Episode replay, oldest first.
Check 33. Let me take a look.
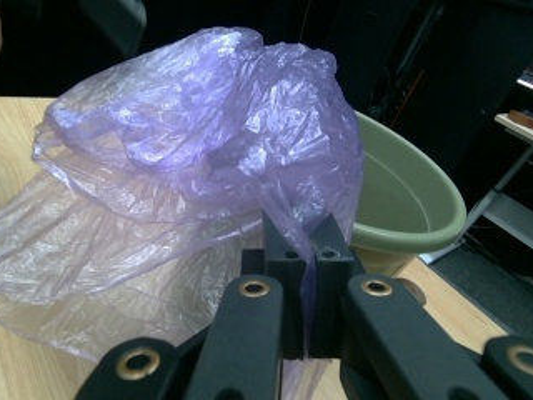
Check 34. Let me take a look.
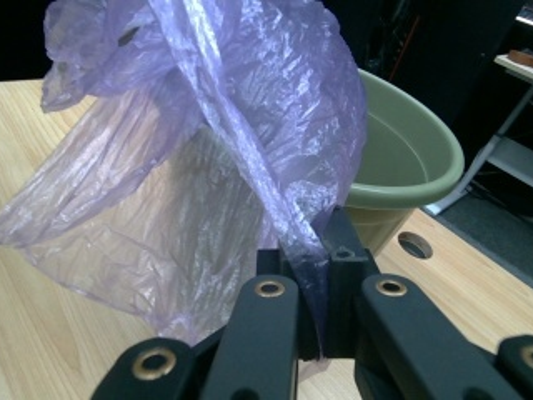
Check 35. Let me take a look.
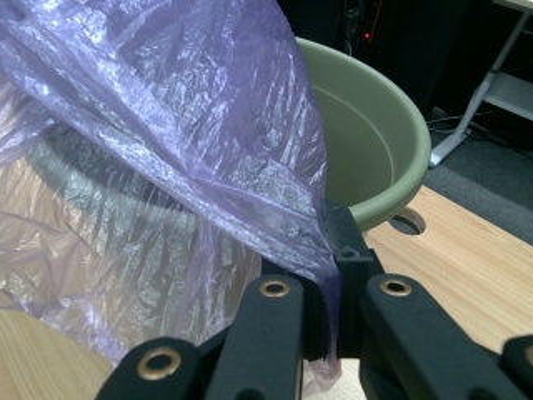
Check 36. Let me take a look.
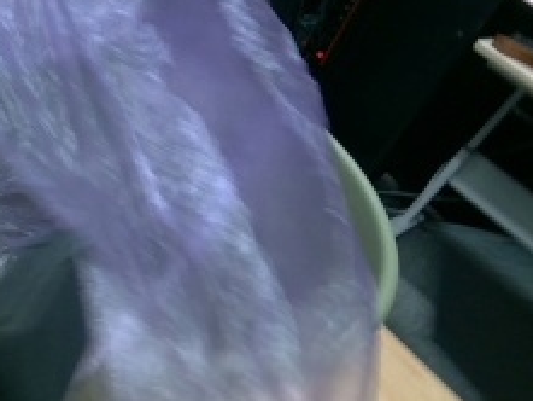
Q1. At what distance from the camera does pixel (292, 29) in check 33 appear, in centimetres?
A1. Pixel (292, 29) in check 33 sits about 155 cm away.

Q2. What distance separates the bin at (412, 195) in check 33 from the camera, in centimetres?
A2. 32 cm from the camera.

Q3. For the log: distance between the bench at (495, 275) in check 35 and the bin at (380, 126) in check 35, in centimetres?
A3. About 26 cm.

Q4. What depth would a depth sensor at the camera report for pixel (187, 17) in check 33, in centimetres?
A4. It's roughly 141 cm from the lens.

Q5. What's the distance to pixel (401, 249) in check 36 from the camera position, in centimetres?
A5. It's about 193 cm away.

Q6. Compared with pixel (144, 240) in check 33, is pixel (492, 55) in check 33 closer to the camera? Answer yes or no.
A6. No.

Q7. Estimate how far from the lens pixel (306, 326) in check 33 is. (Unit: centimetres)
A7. It's roughly 8 cm from the lens.

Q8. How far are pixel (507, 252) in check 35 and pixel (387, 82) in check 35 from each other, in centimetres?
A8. roughly 30 cm

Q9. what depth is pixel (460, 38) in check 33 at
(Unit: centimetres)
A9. Approximately 172 cm.

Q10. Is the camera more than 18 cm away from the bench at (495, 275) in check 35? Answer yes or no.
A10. Yes.

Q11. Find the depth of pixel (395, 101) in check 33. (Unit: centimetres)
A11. Around 205 cm.

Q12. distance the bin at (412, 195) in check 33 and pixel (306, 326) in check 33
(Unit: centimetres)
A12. About 27 cm.

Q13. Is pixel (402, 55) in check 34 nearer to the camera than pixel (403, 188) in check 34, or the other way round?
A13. Pixel (403, 188) in check 34 is closer to the camera.

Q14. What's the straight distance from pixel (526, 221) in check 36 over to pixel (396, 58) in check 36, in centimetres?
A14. They're about 71 cm apart.

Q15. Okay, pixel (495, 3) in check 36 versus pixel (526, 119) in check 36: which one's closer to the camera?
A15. Pixel (495, 3) in check 36 is closer to the camera.

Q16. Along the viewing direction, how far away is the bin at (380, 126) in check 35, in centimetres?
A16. 25 cm.

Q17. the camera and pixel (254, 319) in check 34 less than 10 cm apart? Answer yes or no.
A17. Yes.

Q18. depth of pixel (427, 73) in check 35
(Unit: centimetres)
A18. That's 160 cm.

